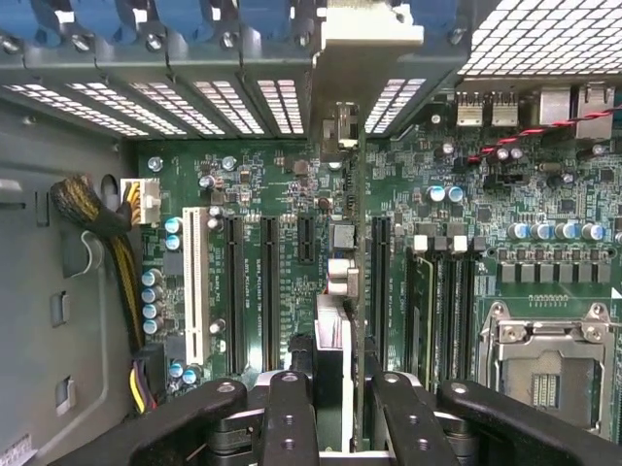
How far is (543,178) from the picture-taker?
8.21 inches

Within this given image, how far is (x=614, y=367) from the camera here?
0.704 feet

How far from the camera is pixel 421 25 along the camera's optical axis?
0.094 m

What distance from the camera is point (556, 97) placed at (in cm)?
17.9

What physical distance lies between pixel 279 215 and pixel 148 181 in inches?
2.80

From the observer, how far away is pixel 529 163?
20.9cm

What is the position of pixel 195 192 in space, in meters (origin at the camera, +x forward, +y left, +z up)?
(0.214, 0.064, 0.025)

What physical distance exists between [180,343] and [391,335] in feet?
0.391

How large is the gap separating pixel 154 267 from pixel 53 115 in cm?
9.5

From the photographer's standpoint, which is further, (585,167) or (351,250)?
(585,167)

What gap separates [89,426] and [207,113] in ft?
0.516

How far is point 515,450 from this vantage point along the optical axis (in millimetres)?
87

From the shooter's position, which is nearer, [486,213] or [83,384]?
[83,384]

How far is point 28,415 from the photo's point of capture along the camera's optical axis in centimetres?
14.4

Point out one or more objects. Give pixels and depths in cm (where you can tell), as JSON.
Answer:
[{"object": "gpu", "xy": [340, 301]}, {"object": "green motherboard", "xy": [273, 184], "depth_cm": 21.3}, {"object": "CPU socket", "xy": [549, 375], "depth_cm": 21.4}]

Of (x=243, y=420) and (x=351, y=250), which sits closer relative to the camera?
(x=243, y=420)

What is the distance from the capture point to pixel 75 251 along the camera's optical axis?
16.9 centimetres

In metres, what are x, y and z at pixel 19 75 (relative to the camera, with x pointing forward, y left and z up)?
(0.111, 0.085, 0.048)
